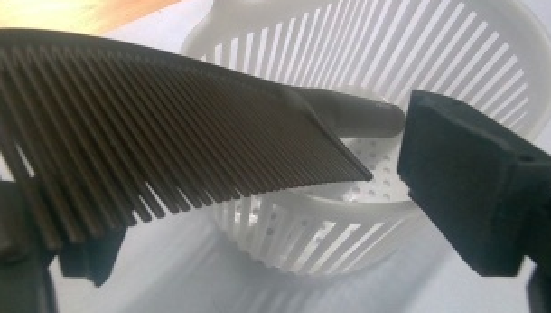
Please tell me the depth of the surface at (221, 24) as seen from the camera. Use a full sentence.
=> From the viewpoint of this photo, the surface at (221, 24) is 5.2 inches away.
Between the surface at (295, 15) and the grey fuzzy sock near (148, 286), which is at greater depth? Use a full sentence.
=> I can't find the grey fuzzy sock in this picture.
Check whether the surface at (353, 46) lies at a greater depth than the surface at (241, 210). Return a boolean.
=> True
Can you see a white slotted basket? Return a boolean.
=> True
